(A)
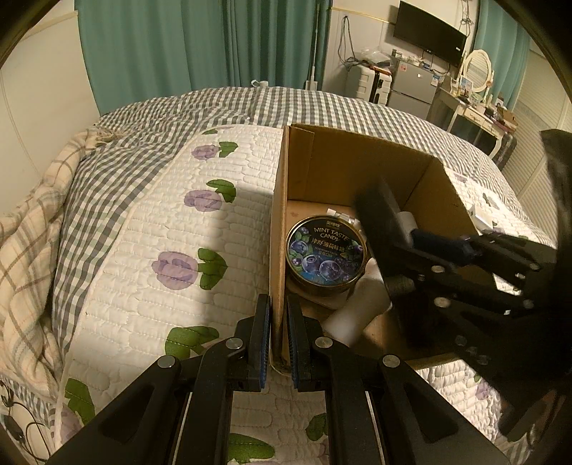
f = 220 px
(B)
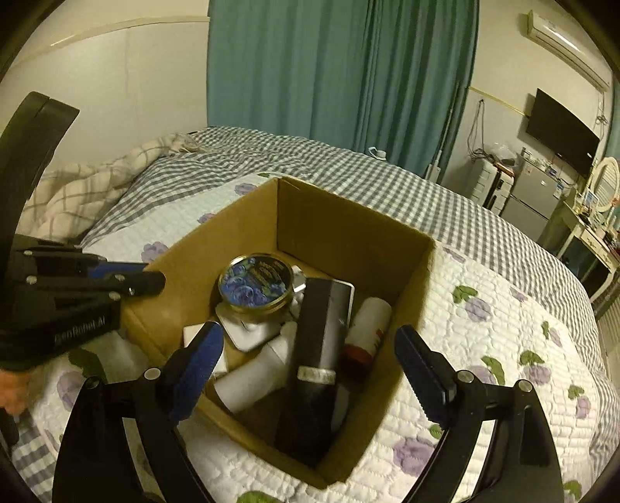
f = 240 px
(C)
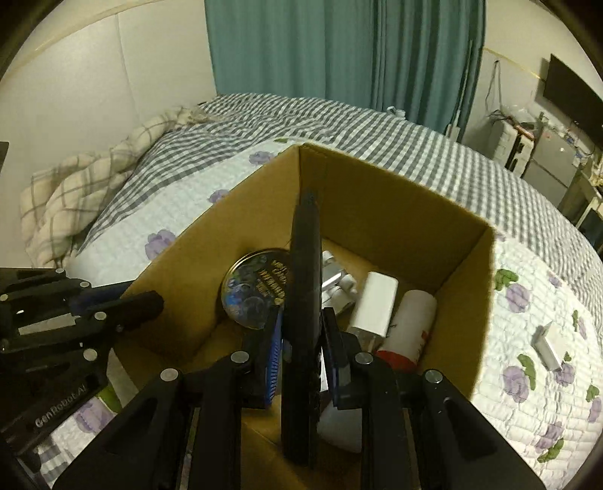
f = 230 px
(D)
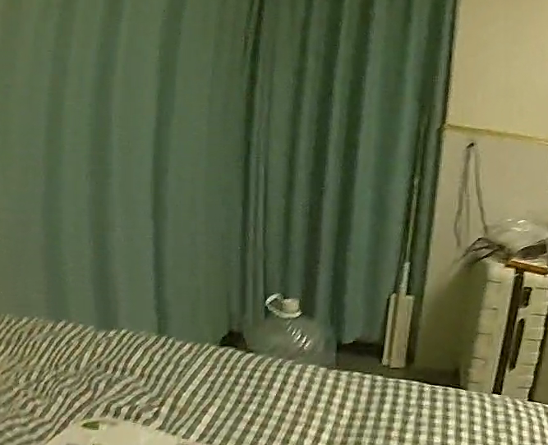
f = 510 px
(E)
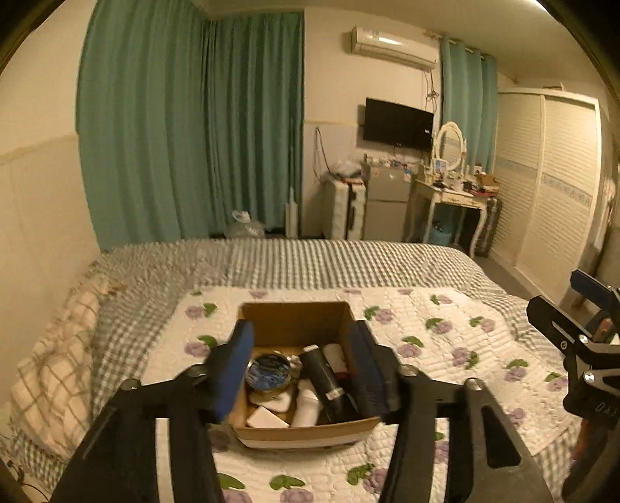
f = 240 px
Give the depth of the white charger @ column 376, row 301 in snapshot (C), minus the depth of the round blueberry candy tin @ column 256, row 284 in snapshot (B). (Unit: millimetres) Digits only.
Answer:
-57
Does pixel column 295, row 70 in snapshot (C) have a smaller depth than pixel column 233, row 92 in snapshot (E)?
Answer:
Yes
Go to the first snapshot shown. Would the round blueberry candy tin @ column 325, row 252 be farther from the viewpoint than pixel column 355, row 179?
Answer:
No
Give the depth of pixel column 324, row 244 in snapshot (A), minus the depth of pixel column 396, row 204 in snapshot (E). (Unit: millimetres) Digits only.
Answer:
-1790
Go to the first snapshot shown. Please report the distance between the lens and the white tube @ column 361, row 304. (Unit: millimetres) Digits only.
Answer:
167
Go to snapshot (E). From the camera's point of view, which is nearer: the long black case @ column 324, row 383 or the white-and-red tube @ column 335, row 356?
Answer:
long black case
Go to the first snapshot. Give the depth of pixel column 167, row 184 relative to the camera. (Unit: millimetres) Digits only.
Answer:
266
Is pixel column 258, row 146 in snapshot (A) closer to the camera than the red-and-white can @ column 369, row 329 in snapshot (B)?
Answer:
No
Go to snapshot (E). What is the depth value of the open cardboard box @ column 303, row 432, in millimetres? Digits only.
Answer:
227
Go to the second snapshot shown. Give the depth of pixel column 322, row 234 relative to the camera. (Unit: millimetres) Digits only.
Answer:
277
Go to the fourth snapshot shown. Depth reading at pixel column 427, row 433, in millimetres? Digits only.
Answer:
608
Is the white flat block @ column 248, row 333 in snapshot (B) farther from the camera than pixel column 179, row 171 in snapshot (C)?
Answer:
No
